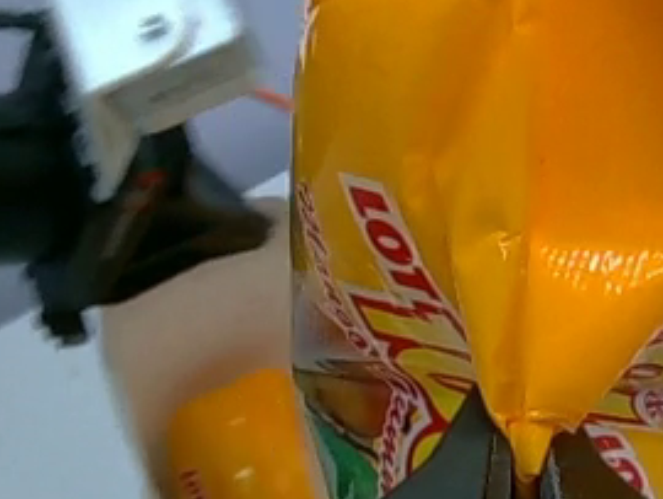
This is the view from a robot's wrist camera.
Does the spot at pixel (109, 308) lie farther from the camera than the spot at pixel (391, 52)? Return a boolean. True
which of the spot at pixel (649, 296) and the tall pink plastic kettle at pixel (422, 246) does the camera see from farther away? No tall pink plastic kettle in this image.
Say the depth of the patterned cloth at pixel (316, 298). Not in the image.
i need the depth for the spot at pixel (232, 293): 0.451 m.
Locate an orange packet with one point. (524, 202)
